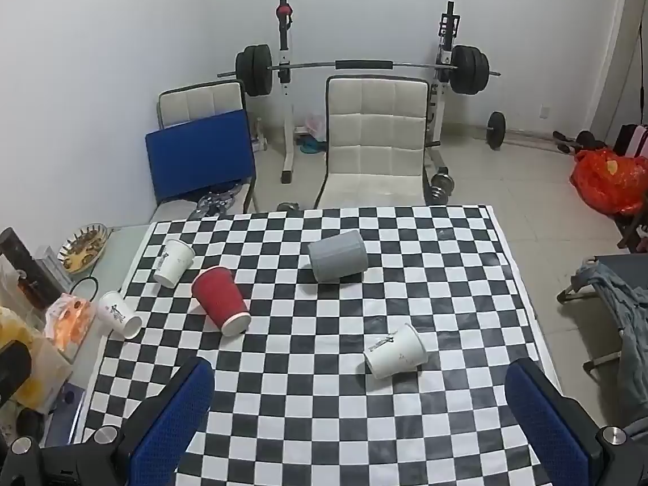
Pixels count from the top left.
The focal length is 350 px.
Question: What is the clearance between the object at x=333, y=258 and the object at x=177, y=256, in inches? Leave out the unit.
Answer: 10.5

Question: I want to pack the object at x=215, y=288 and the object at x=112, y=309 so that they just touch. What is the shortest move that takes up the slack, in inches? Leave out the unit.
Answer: 5.4

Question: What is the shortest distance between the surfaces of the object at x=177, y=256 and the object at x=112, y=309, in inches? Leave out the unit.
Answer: 3.3

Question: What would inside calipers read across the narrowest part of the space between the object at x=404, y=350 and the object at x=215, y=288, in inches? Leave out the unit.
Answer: 8.7

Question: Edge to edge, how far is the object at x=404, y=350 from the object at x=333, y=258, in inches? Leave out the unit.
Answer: 6.4

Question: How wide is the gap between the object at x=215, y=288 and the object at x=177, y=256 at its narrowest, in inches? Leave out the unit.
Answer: 3.6

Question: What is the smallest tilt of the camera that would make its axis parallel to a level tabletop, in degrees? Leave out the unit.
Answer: 46

